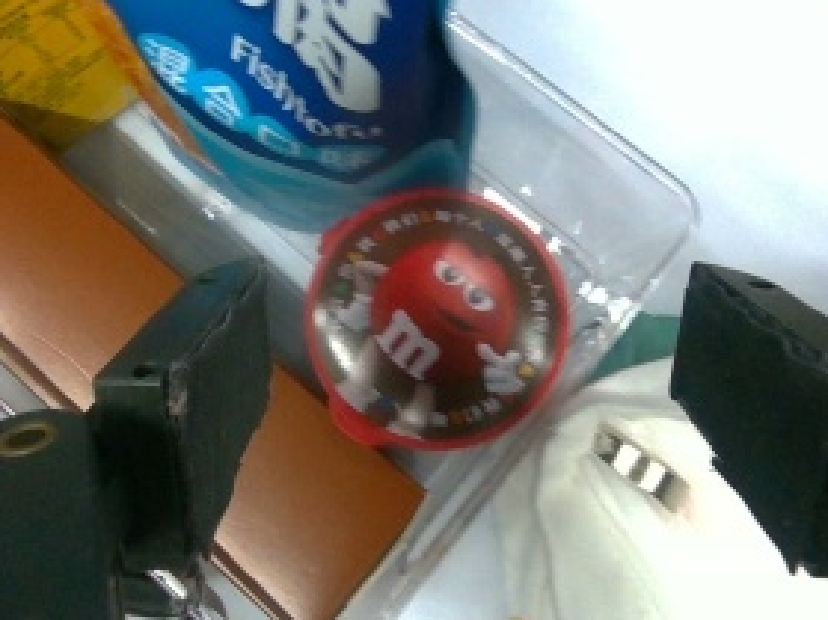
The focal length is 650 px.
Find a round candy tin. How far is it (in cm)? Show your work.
Location: (437, 312)
Edges: (307, 318), (568, 318)
Apparent size = 568 - 307 = 261 px
True size ≈ 6.1 cm
Distance = focal length * true size / apparent size = 650 * 6.1 / 261 = 15.2 cm
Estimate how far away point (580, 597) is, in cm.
14.2
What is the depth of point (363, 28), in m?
0.10
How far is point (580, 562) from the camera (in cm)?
14.4
